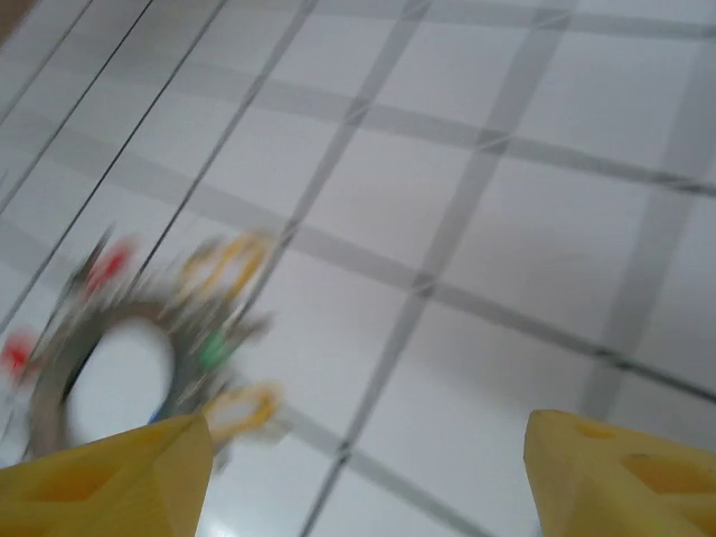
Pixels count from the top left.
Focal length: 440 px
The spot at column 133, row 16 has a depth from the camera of 0.456 m.
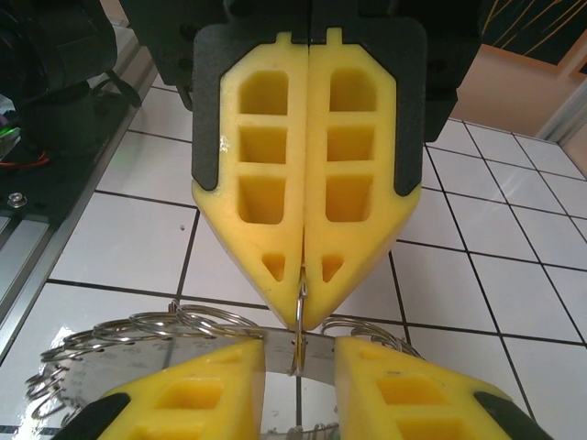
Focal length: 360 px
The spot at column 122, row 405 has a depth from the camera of 0.061 m.
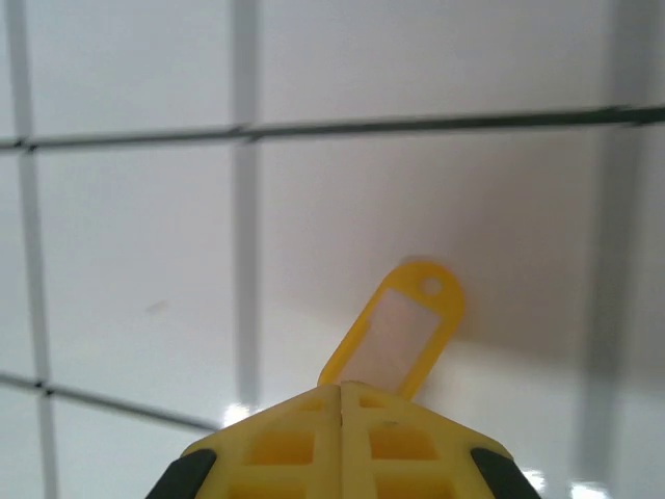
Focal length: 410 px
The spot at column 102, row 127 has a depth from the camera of 0.145 m.
